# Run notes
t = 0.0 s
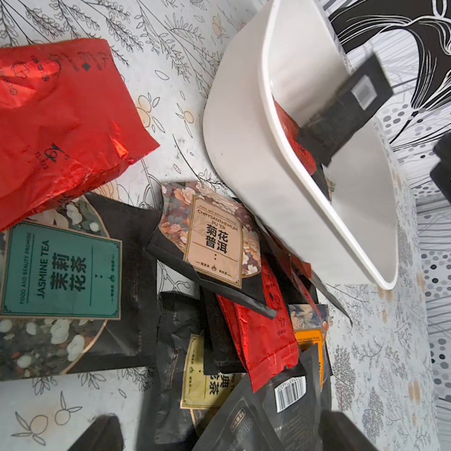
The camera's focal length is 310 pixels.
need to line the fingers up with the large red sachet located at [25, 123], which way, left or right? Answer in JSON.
{"result": "left"}
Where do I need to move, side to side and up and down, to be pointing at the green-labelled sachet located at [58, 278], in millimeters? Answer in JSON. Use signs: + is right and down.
{"right_mm": -66, "down_mm": -18}
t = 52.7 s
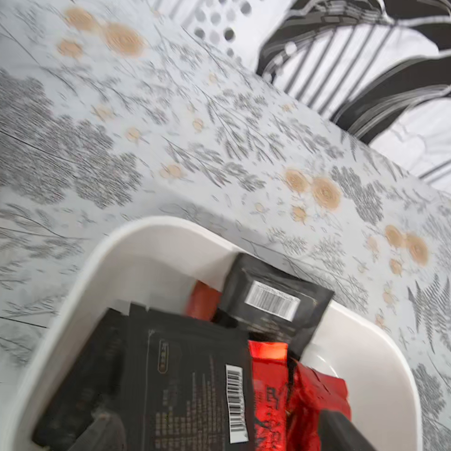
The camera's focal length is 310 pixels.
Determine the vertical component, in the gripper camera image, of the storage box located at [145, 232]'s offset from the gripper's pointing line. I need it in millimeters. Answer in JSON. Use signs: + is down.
{"down_mm": -12}
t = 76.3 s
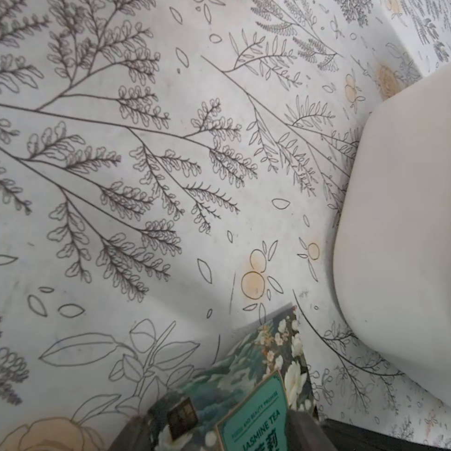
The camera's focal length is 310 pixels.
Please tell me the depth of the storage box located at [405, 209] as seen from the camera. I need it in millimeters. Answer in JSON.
{"result_mm": 124}
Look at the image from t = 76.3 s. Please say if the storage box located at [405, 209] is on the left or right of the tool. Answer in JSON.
{"result": "right"}
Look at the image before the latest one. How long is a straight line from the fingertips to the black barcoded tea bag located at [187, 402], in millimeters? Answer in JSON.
{"result_mm": 65}
